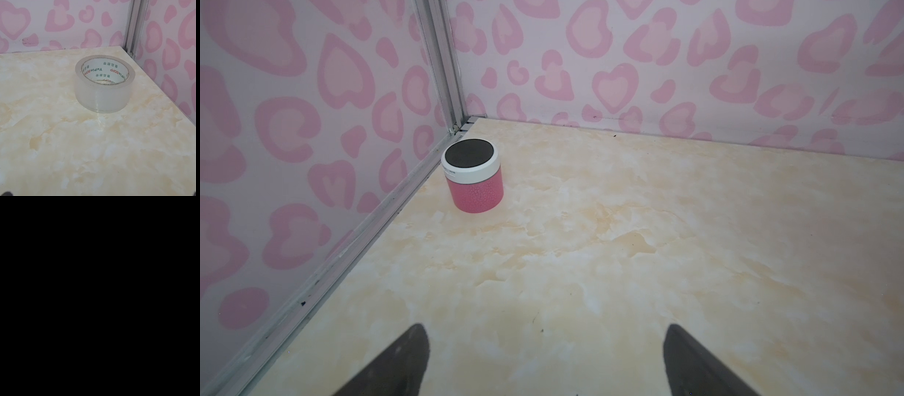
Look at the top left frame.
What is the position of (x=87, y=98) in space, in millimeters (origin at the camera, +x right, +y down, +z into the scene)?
(-17, 1, 280)

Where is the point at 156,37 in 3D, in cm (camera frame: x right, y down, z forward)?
(14.4, -13.8, 43.6)

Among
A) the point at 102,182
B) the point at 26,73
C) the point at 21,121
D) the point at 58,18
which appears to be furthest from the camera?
the point at 58,18

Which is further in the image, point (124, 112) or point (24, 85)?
point (24, 85)

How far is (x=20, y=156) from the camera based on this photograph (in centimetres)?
21.7

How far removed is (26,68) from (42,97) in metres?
0.094

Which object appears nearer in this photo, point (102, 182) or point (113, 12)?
point (102, 182)

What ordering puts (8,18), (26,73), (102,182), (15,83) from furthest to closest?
(8,18) → (26,73) → (15,83) → (102,182)

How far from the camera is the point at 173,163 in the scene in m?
0.228

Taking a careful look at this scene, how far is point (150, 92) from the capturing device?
33.8 centimetres

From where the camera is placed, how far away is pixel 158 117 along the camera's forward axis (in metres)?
0.290

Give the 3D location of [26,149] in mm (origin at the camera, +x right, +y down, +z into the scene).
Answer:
(-89, 60, 224)

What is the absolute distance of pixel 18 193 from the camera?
0.186 metres

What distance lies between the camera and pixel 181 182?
0.690ft

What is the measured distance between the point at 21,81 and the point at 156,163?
258 millimetres

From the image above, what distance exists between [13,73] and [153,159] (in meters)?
0.283

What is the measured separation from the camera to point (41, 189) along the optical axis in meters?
0.191

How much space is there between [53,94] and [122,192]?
184mm

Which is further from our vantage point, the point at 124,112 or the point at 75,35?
the point at 75,35

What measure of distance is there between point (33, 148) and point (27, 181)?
0.039 meters

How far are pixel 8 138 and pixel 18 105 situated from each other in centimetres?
6.0

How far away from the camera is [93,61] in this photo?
0.323 metres

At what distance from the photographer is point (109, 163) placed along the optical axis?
0.221 metres
